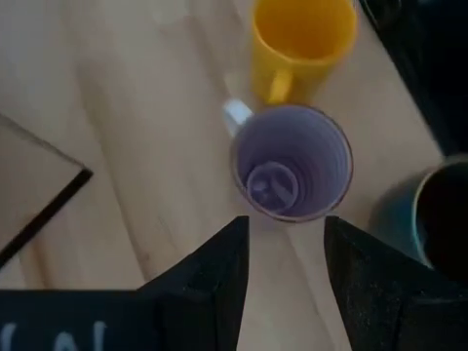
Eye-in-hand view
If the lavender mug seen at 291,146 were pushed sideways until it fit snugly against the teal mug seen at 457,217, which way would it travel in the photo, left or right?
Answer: right
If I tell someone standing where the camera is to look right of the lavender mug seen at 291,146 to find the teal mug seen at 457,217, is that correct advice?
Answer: yes
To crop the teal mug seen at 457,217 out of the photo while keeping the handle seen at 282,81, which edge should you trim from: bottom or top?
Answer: bottom
